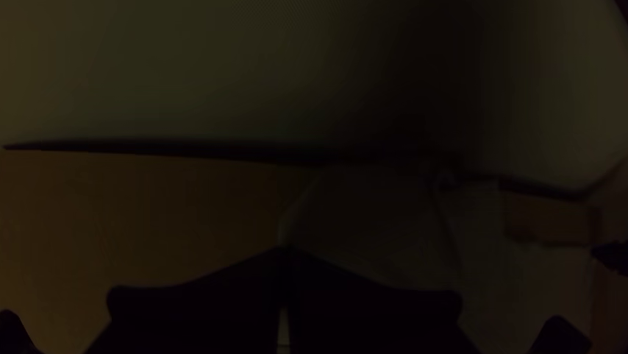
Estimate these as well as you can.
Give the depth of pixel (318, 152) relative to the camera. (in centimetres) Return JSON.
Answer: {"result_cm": 18.7}
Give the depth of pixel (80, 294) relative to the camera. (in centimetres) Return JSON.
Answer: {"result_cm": 10.0}
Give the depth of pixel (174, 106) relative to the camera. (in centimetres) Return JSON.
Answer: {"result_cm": 13.8}
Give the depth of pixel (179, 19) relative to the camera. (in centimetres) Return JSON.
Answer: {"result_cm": 8.7}
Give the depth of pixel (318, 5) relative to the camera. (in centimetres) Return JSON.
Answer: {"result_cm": 9.2}
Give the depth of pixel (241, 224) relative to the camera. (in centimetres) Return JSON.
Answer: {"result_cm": 14.8}
